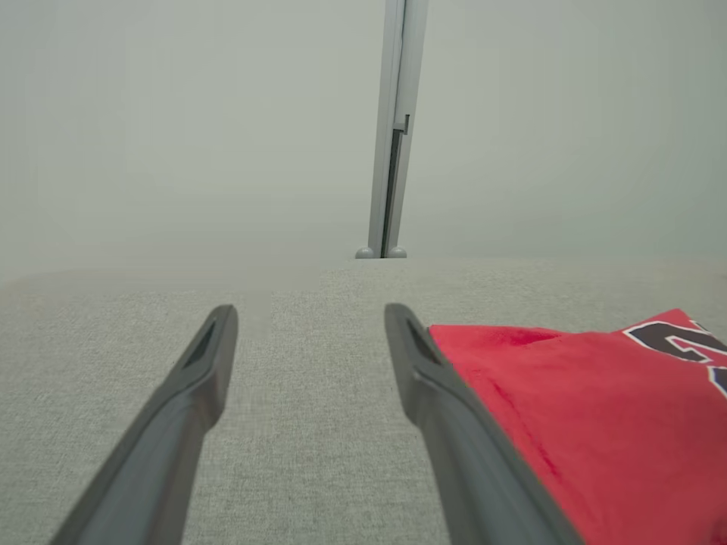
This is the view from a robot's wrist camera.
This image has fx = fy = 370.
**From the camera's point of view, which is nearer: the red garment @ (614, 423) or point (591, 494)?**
point (591, 494)

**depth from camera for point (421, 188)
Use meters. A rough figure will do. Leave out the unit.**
0.78

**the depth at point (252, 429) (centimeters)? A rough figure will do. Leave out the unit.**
21

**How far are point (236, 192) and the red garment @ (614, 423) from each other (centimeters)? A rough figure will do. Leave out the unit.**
68

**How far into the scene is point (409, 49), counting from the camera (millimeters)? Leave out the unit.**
657

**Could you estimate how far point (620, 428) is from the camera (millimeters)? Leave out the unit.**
197

